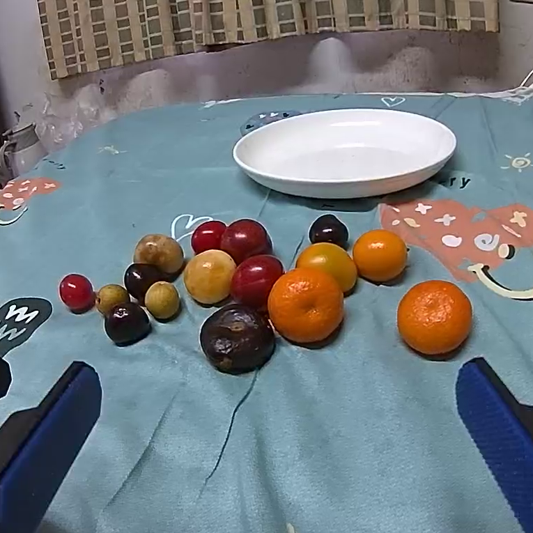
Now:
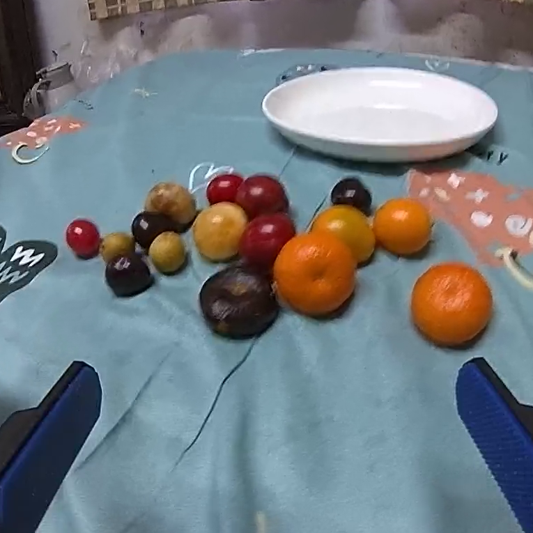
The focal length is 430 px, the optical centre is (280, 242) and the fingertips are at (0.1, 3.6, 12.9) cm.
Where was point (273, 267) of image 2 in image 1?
[266, 303]
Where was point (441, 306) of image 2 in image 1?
[425, 321]
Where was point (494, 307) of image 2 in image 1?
[474, 316]
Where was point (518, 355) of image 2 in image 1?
[500, 356]
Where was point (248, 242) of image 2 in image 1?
[239, 284]
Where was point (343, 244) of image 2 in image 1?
[329, 277]
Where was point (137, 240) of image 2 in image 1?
[130, 291]
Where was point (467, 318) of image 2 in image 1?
[451, 329]
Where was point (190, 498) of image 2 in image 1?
[219, 521]
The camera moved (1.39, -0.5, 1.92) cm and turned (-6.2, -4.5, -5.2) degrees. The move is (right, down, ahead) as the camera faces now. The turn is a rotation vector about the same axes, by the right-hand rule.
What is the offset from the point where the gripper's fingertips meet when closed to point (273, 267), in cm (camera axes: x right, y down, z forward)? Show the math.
In image 1: (266, 303)
Lens distortion: small
Corrected for the turn = (266, 303) rotated by (6.2, 4.5, 5.2) degrees = (296, 256)
Shift in x = 296 − 273 = 23 px
Pixels from centre = 296 − 280 = 16 px
Depth = (focal length × move right − pixels from centre × move ahead) ÷ shift = (430 × 1.39 − 16 × 1.92) ÷ 23 = (597.7 − 30.72) ÷ 23 = 566.98 ÷ 23 = 24.7 cm
Right of the camera = (x − centre x) × depth ÷ focal length = (273 − 280) × 24.7 ÷ 430 = -0.4 cm
Down from the camera = (y − centre y) × depth ÷ focal length = (267 − 242) × 24.7 ÷ 430 = 1.4 cm
From the fingertips = (right, down, depth) − fingertips = (-0.4, 1.4, 24.7) − (0.1, 3.6, 12.9) = (-0.5, -2.2, 11.8) cm
Between the fingers? no
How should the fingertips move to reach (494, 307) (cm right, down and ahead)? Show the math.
In image 1: (474, 316)
Lens distortion: too large to triangulate
Depth by eye ≈ 22.0 cm
Right of the camera ≈ 12.1 cm
Down from the camera ≈ 3.7 cm
From the fingertips = (right, down, depth) − fingertips = (12.1, 3.7, 22.0) − (0.1, 3.6, 12.9) = (12.0, 0.1, 9.1) cm
Between the fingers? no
